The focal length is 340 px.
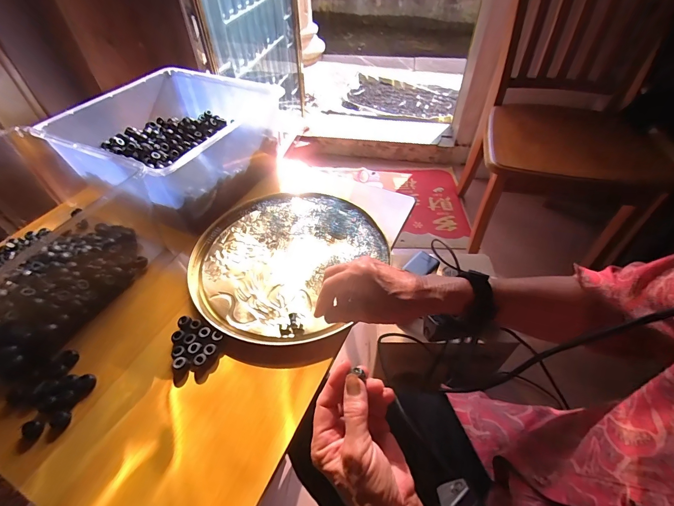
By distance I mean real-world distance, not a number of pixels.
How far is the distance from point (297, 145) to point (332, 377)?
146.4 centimetres

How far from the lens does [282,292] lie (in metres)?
0.477

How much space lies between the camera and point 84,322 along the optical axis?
1.445ft

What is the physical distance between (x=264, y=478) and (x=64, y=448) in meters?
0.217

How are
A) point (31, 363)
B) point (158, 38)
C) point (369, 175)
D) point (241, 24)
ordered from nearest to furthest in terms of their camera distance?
1. point (31, 363)
2. point (158, 38)
3. point (241, 24)
4. point (369, 175)

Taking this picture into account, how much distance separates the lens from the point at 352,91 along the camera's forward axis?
218.8 cm

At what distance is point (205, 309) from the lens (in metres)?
0.446

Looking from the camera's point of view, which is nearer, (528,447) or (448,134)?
(528,447)

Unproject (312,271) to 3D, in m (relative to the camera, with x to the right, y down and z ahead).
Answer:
(-0.037, 0.027, 0.501)

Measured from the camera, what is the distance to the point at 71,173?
0.581 metres

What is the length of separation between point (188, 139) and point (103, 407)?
0.503 meters

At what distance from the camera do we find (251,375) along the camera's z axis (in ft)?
1.302

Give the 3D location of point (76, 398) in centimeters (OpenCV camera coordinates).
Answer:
(-29.5, 16.5, 37.9)

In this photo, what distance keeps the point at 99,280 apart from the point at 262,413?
29.3cm

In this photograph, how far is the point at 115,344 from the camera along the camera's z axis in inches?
16.98

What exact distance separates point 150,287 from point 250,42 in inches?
35.16

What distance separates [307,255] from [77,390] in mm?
326

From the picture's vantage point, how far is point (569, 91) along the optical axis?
1017mm

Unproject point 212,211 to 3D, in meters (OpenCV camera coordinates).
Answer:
(-0.216, -0.072, 0.582)

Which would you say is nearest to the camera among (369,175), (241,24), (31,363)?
(31,363)

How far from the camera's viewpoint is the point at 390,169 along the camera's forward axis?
1546 mm

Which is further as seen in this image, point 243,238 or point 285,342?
point 243,238

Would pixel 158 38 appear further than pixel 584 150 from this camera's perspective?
No
